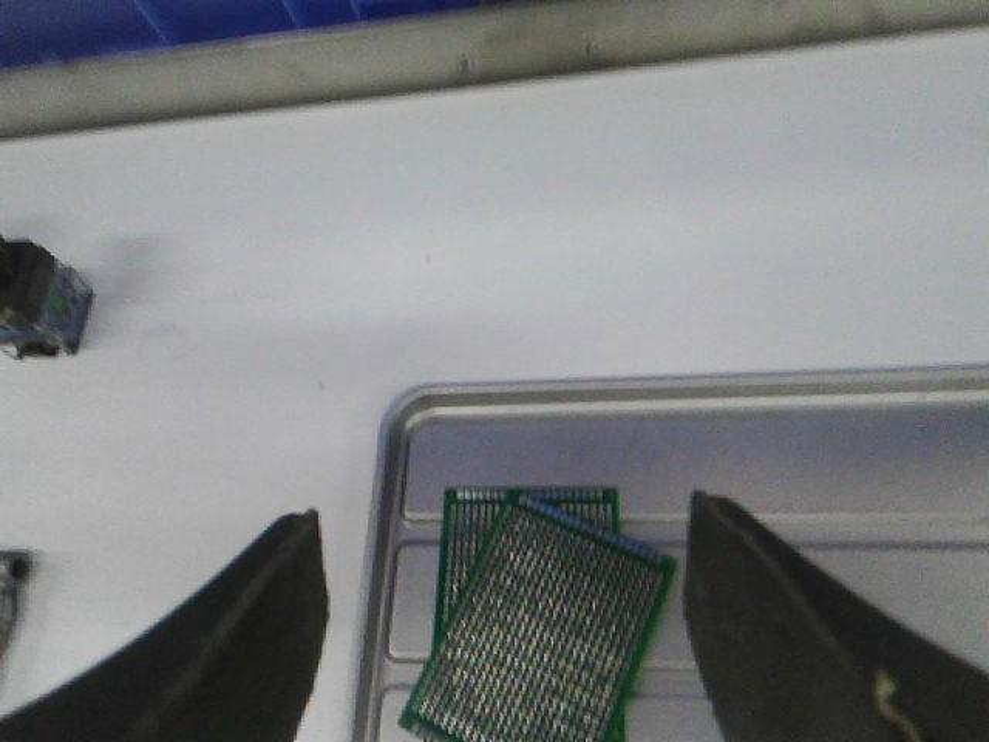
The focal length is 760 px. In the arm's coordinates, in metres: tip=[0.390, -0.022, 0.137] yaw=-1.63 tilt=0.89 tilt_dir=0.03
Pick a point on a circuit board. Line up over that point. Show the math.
Circuit board: at (538, 640)
Where the gripper would land: (559, 682)
Error right in the image ≈ -0.007 m
Error up in the image ≈ 0.013 m
Image right, in the arm's axes = (cos(yaw), sin(yaw)) = (cos(-1.63), sin(-1.63)) = (-0.059, -0.998)
Image up, in the arm's axes = (-sin(yaw), cos(yaw)) = (0.998, -0.059)
Move = error right × image right + error up × image up = -0.007 × (-0.059, -0.998) + 0.013 × (0.998, -0.059) = (0.013, 0.006) m
Target = tip + move = (0.390, -0.022) + (0.013, 0.006) = (0.403, -0.016) m
Distance to move = √(0.013² + 0.006²) = 0.014 m
Lined up before the move (within 0.02 m)? 0.014 < 0.02, so yes
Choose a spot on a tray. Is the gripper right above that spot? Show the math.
Tray: at (618, 399)
Where the gripper would land: (559, 682)
Error right in the image ≈ 0.027 m
Error up in the image ≈ 0.093 m
Image right, in the arm's axes = (cos(yaw), sin(yaw)) = (cos(-1.63), sin(-1.63)) = (-0.059, -0.998)
Image up, in the arm's axes = (-sin(yaw), cos(yaw)) = (0.998, -0.059)
Move = error right × image right + error up × image up = 0.027 × (-0.059, -0.998) + 0.093 × (0.998, -0.059) = (0.091, -0.032) m
Target = tip + move = (0.390, -0.022) + (0.091, -0.032) = (0.481, -0.054) m
Distance to move = √(0.091² + (-0.032)²) = 0.096 m
Lined up (within 0.02 m)? 0.096 ≥ 0.02, so no
